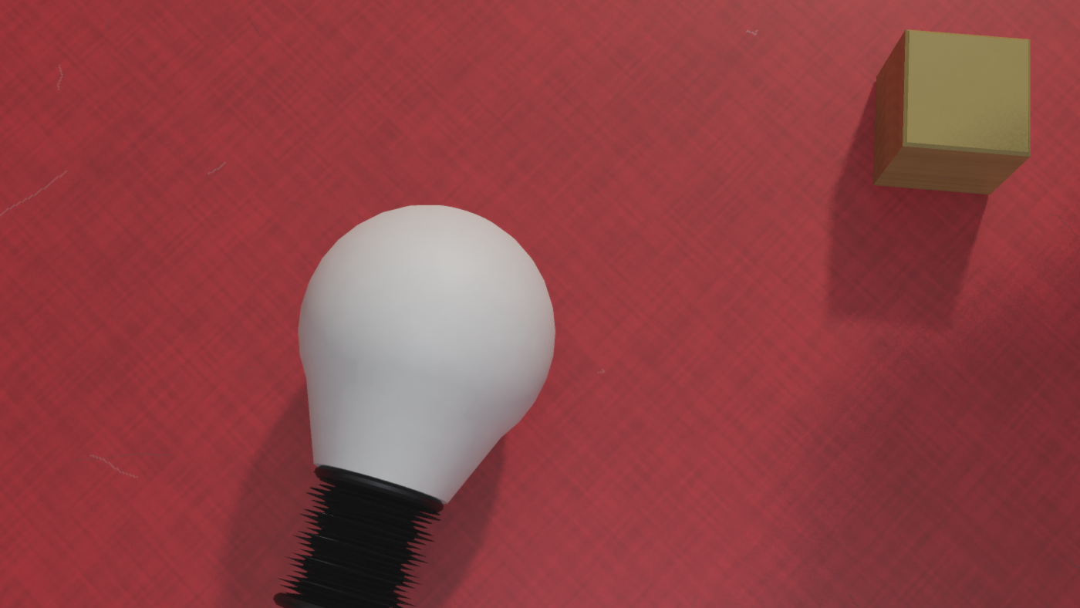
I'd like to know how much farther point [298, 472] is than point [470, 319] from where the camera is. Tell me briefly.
It's 4.0 centimetres deeper.

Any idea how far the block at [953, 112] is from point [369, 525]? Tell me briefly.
My estimate is 13.9 centimetres.

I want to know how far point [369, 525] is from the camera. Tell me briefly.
The camera is 23.4 centimetres from point [369, 525].

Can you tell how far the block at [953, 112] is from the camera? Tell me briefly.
Close to 26.1 centimetres.

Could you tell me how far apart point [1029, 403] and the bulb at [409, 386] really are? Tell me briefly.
It comes to 13.2 centimetres.

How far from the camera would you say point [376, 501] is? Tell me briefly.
Its depth is about 23.5 centimetres.

